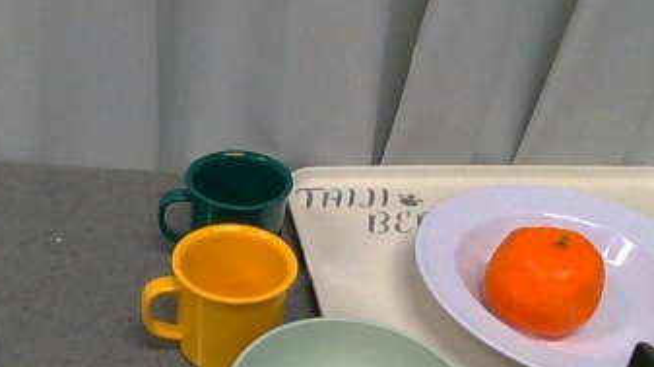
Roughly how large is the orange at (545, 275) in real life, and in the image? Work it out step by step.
True size: about 7.4 cm
Opposite edges: (533, 334), (555, 228)
Size in the image = sqrt((555 - 533)^2 + (334 - 228)^2) = 108 px
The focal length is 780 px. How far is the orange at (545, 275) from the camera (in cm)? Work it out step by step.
Depth = focal length * true size / size in the image = 780 * 7.4 / 108 = 53.4 cm
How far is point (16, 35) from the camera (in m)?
0.630
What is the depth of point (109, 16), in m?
0.615
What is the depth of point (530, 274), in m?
0.505
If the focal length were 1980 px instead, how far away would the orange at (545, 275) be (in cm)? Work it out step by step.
Depth = focal length * true size / size in the image = 1980 * 7.4 / 108 = 135.7 cm
